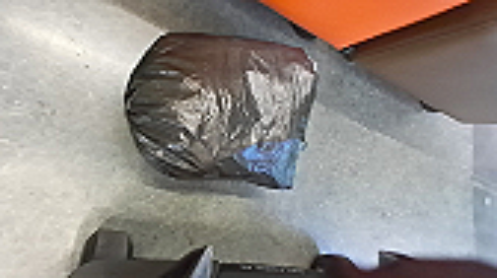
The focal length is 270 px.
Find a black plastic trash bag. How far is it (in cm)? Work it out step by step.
Pixel: (208, 96)
Edges: (125, 99), (307, 117)
Size in the image = √((307 − 125)² + (117 − 99)²) = 183 px
Physical size ≈ 31.8 cm
Depth = focal length × physical size / size in the image = 270 × 31.8 / 183 = 46.9 cm
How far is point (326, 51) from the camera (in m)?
0.823
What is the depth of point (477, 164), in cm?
130.0
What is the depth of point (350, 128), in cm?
87.8
